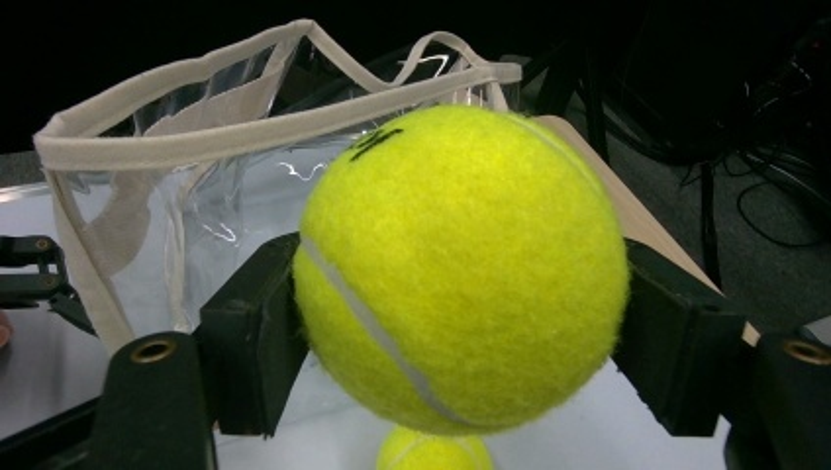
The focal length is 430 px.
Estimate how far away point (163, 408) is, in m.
0.053
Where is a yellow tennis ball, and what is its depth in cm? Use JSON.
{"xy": [461, 269], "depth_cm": 6.5}
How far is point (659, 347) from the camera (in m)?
0.075
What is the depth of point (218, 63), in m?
0.208
